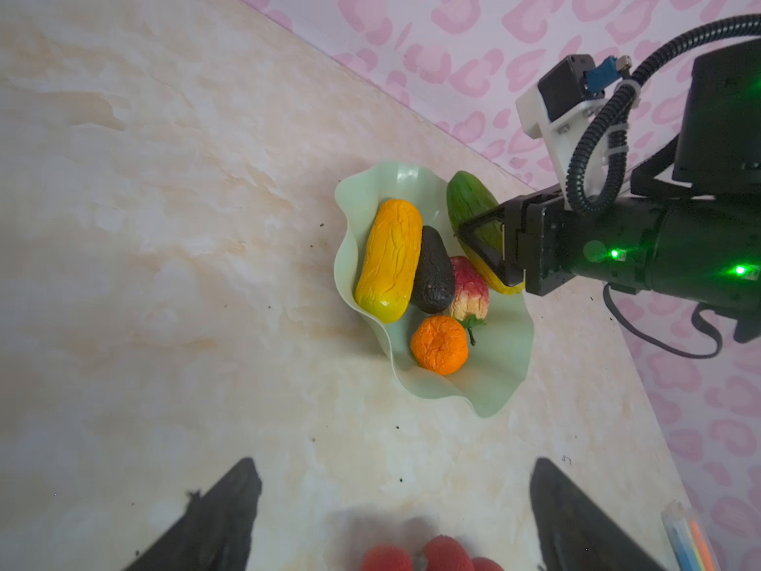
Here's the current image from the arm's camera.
Question: Tell me whether the jaws would still fall short of the dark avocado located at (434, 280) once pushed 30 centimetres along their axis. Write 1 for yes and 0 for no.
Answer: 0

Question: State the lateral offset of the pale green fruit bowl located at (486, 383) with respect to the gripper tips. (Unit: cm)
Answer: Something like 8.1 centimetres to the right.

Question: Tell me if the small orange located at (437, 342) is further right than the fingers. Write 1 for yes and 0 for no.
Answer: 1

Question: How far is the pale green fruit bowl located at (486, 383) beyond where the jaws currently end, along the gripper axis? (Unit: cm)
Answer: The pale green fruit bowl located at (486, 383) is 15.3 centimetres ahead.

Question: What about the yellow gourd located at (392, 249), within 50 centimetres of the jaw tips? Write 1 for yes and 0 for no.
Answer: 1

